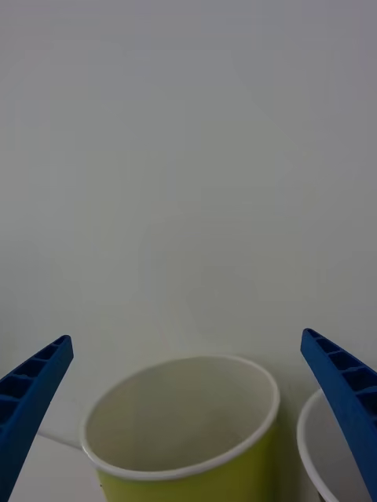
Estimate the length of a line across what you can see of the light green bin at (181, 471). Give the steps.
Real size ≈ 18.9 cm
Opposite edges: (83, 429), (274, 429)
Apparent size = 274 − 83 = 191 px
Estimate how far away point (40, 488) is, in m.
0.522
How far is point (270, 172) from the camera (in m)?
0.336
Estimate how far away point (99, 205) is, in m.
0.467
